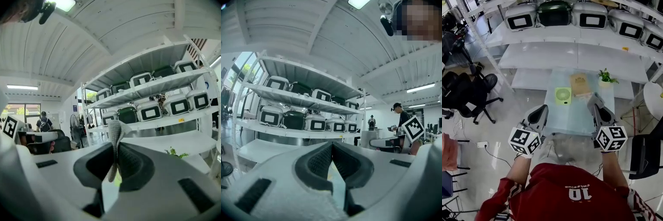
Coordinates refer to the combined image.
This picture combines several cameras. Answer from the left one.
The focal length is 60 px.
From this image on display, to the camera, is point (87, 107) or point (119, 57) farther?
point (119, 57)

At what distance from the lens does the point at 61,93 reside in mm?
3191

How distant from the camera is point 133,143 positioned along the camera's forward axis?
1.02m

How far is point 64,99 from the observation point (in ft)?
11.19

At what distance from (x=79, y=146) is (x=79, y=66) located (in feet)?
7.49

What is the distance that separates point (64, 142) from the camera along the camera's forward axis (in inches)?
35.94

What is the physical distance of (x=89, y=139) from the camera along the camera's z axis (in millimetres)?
1151

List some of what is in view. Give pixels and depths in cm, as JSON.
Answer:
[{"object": "grey knitted cloth", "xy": [115, 127], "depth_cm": 10.0}]

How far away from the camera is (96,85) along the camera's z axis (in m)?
1.29

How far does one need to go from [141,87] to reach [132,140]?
996mm

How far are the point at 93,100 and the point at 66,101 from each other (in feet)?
7.63

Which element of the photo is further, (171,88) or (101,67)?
(101,67)

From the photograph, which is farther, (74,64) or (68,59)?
(74,64)

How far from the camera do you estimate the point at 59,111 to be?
3300 mm

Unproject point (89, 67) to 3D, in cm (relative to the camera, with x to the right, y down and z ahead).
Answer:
(-72.8, -143.3, 193.7)

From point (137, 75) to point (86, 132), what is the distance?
127.1 cm

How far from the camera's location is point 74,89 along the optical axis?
2687 millimetres

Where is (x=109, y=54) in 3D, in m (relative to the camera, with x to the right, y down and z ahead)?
(-0.042, -1.460, 1.375)
